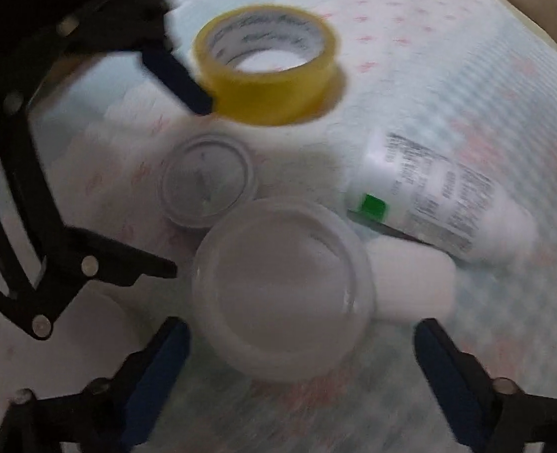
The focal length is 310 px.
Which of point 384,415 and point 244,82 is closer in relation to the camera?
point 384,415

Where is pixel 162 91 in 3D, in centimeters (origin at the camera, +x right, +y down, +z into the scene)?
(-8.5, -9.7, 19.5)

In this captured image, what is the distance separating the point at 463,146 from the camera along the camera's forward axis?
179 millimetres

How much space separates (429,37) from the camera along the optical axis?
224mm

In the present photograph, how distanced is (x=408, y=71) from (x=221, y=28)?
5.68 inches

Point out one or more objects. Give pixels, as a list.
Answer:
- white-capped jar [281, 290]

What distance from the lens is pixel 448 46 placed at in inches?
8.68

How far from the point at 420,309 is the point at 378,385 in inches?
1.68

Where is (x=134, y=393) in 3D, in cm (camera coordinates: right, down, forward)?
(-4.0, 4.4, 6.7)

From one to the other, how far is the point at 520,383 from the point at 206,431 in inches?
7.13

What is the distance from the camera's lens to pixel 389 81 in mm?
198

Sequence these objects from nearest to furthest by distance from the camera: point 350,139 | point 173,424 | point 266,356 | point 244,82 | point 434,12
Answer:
1. point 266,356
2. point 173,424
3. point 244,82
4. point 350,139
5. point 434,12

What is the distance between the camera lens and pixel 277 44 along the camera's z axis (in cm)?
19.8

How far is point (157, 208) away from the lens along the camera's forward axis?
0.163 m

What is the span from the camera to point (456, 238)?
13.1 cm

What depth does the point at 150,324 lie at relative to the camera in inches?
5.48

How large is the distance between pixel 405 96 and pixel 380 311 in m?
0.152

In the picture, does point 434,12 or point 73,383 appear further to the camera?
point 434,12
